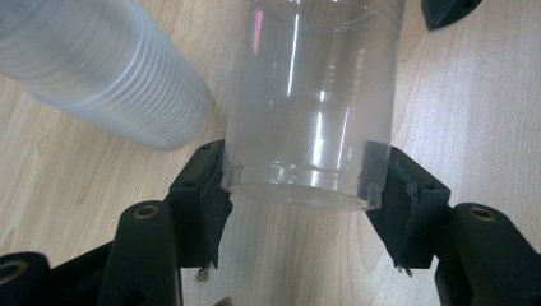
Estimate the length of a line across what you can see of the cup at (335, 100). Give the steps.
Real span ≈ 5.0 cm
Opposite edges: (235, 91), (392, 106)
Span in pixels = √((392 - 235)² + (106 - 91)²) = 158 px
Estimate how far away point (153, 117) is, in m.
0.17
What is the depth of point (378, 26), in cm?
8.2
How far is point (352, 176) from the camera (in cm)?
7.9
